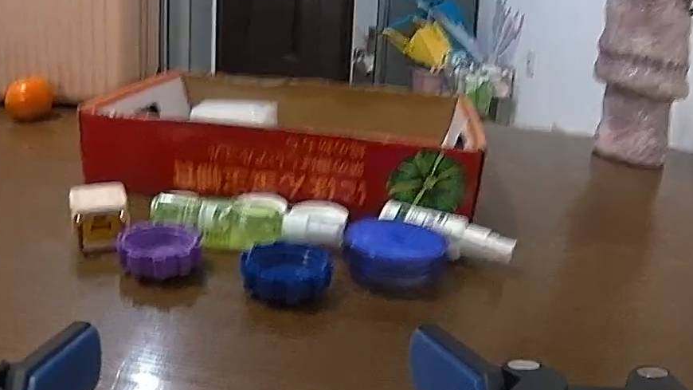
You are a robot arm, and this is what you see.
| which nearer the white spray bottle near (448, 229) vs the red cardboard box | the white spray bottle |
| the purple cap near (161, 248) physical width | 2.1 inches |
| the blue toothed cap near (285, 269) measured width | 2.0 inches |
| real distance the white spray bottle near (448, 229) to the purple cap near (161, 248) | 7.4 inches |
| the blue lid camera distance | 13.5 inches |
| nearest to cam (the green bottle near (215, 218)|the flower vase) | the green bottle |
